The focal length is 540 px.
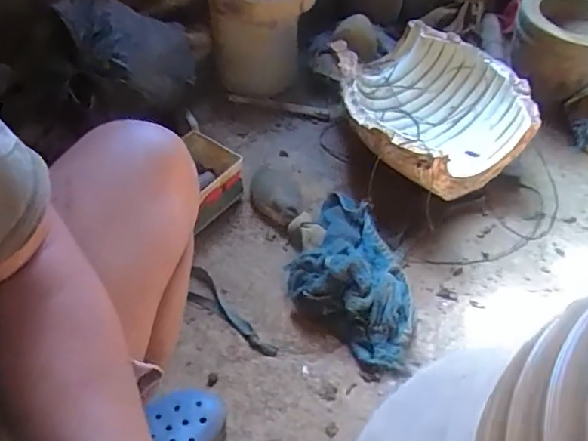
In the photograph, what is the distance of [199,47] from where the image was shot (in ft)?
3.467

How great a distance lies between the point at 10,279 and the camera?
36.1 centimetres

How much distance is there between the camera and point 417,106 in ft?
3.461

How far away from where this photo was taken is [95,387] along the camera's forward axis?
0.367 meters

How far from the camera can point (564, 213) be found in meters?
0.969

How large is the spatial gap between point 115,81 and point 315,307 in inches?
18.42

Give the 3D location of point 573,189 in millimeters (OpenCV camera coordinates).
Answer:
(523, -59, 1008)

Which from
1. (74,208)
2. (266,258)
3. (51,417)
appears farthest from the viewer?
(266,258)

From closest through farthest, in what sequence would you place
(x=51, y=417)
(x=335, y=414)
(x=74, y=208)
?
(x=51, y=417), (x=74, y=208), (x=335, y=414)

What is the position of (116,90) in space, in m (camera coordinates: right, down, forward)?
(-0.278, -0.203, 0.844)

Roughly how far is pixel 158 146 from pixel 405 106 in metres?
0.676

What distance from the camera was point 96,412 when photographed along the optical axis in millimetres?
365

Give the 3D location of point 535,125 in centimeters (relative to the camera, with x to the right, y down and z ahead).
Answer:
(40.4, -15.8, 90.1)

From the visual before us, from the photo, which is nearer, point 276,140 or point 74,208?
point 74,208

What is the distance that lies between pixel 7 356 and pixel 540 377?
33.8 cm

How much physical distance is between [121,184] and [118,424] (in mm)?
205

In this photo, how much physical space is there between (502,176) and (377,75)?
0.309 m

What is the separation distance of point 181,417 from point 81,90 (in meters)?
0.517

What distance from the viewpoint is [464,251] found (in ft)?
2.963

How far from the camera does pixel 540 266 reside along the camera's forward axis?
2.949ft

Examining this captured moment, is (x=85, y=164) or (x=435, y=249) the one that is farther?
(x=435, y=249)

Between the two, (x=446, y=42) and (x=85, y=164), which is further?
(x=446, y=42)

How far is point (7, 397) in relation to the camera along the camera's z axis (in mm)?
377
